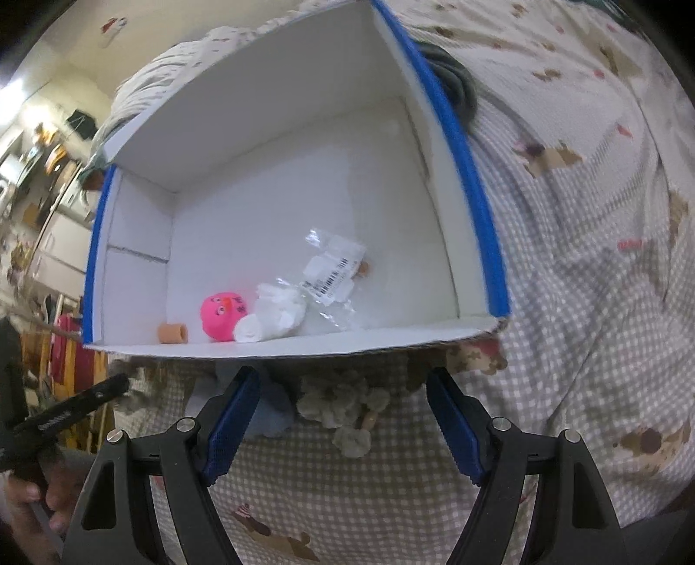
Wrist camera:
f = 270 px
(1) Guess how far the point at (531,152) is from the lens.
a. 1.304 m
b. 0.666 m
c. 0.340 m
d. 0.174 m
Solution: d
(2) how far apart the point at (572,344) and the point at (141,284)
a. 0.754 m
b. 0.411 m
c. 2.539 m
d. 1.384 m
Solution: b
(3) What's the camera's distance to the point at (272,387)?
a. 0.323 m
b. 0.182 m
Solution: b
(4) Is the point at (141,284) less than 0.6 m out from the lens?
a. No
b. Yes
Solution: b
(5) depth from camera for the point at (572,344)
a. 0.082 m
b. 0.040 m
c. 0.058 m
d. 0.118 m
Solution: d
(6) Is the point at (535,110) in front of the point at (434,436), as seen from the camera?
a. Yes
b. No
Solution: b
(7) Please tell me the depth of the point at (464,182) as seen from the camera.
a. 0.318 m
b. 0.152 m
c. 0.073 m
Solution: c
